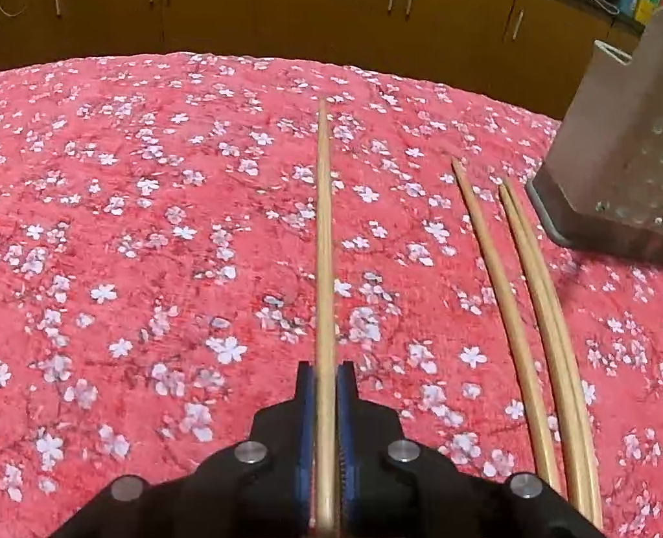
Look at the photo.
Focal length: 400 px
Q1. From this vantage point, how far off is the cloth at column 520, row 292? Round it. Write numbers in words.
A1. Seventeen centimetres.

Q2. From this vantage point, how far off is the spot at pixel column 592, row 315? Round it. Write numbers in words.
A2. Seventeen centimetres.

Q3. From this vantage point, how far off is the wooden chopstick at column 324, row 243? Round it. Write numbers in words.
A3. Sixteen centimetres.

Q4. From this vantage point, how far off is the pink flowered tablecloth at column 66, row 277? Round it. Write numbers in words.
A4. Fourteen centimetres.

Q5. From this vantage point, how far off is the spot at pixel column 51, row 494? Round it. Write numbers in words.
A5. Nine centimetres.

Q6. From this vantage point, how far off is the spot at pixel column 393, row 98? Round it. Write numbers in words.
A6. Twenty-seven centimetres.

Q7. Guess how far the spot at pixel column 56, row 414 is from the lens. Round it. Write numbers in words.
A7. Ten centimetres.

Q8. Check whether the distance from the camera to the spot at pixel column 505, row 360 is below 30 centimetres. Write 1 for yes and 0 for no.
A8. 1

